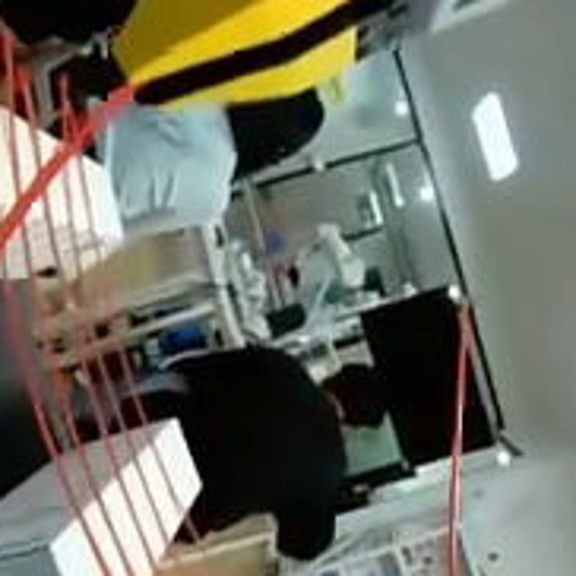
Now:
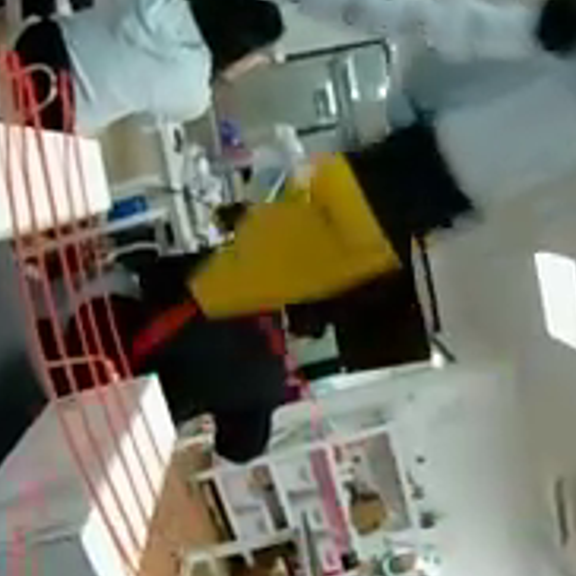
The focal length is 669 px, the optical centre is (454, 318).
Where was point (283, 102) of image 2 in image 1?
[327, 207]
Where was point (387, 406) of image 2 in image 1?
[455, 505]
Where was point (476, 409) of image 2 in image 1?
[546, 502]
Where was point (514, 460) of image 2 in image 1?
out of view
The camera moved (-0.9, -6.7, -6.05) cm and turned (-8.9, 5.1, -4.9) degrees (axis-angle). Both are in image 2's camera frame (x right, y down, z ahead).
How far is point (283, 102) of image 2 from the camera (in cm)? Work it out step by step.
In image 1: (327, 207)
Lens distortion: too large to triangulate
Depth by eye ≈ 549.2 cm
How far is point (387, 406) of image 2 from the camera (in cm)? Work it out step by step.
In image 1: (455, 505)
Lens distortion: too large to triangulate
Depth by eye ≈ 514.1 cm
